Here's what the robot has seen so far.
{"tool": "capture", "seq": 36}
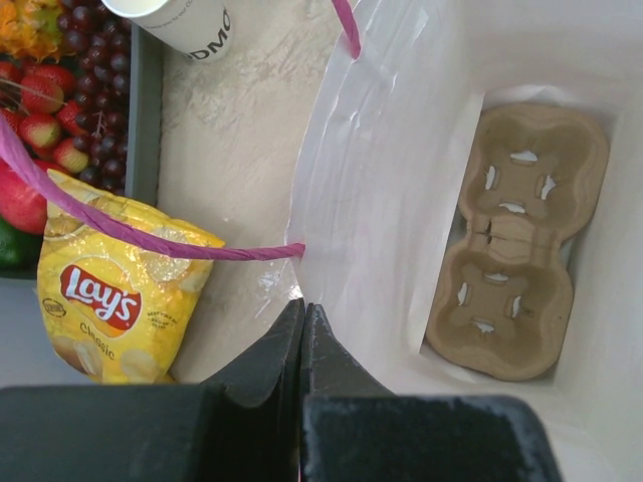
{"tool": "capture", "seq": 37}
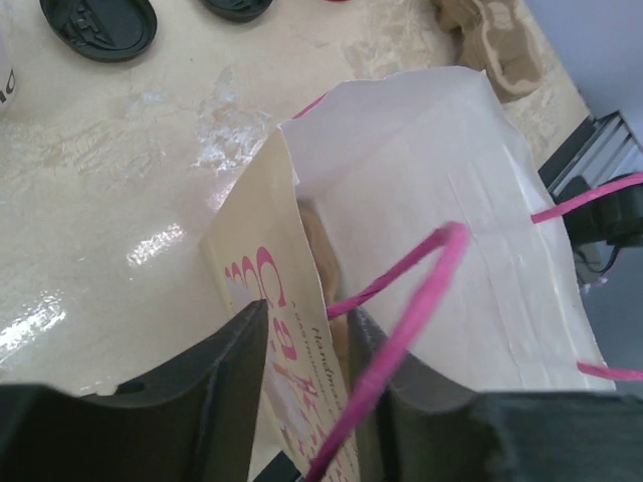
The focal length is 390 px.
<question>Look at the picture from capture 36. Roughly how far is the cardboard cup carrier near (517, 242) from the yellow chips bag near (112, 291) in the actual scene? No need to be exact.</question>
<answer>34 centimeters</answer>
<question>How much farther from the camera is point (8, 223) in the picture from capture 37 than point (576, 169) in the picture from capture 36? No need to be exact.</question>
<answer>6 centimeters</answer>
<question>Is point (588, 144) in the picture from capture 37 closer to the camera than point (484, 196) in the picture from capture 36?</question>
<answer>no</answer>
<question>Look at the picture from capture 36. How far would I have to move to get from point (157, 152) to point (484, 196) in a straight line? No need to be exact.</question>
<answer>34 centimeters</answer>
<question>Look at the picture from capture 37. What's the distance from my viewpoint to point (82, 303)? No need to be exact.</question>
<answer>33 centimeters</answer>
